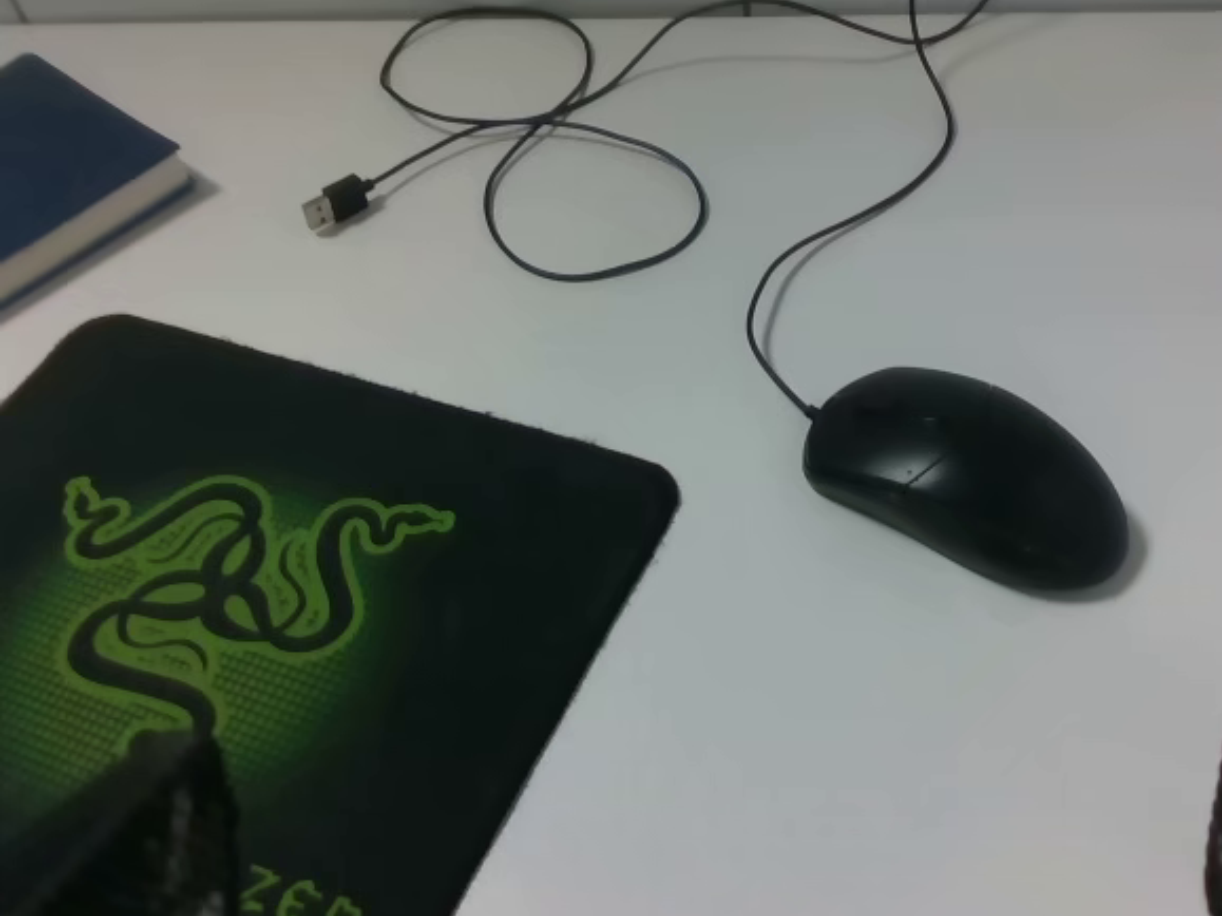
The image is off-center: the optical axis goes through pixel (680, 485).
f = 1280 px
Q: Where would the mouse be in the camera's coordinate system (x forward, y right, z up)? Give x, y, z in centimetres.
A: [42.1, 8.4, 1.0]
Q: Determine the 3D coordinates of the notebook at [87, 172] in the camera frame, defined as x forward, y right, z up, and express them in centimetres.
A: [58.7, -26.8, 14.1]
